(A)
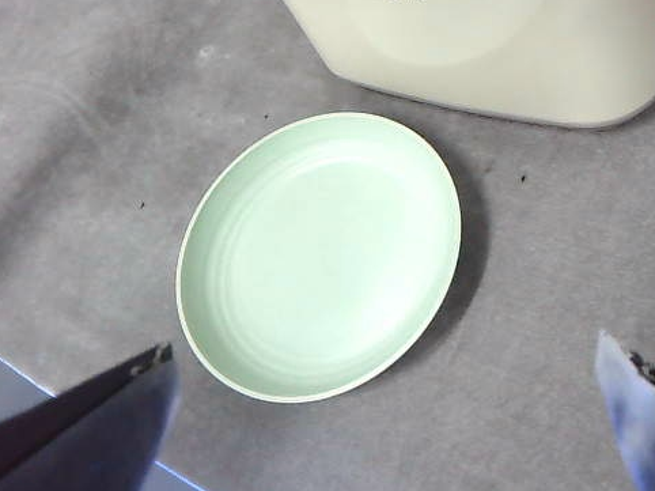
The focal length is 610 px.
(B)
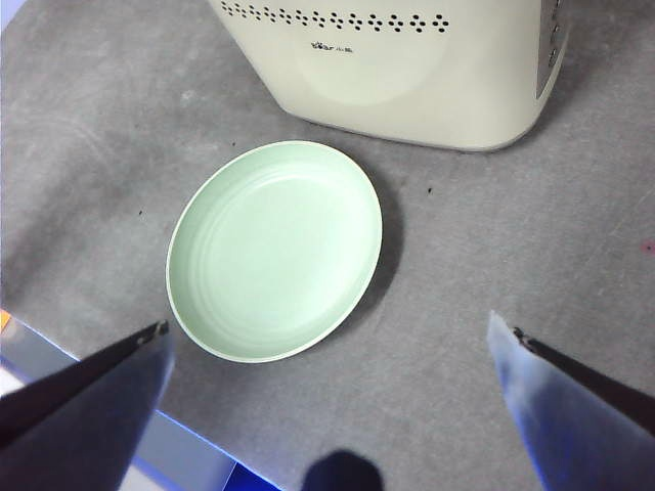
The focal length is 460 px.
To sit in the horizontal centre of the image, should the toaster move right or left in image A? Left.
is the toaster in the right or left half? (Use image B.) Right.
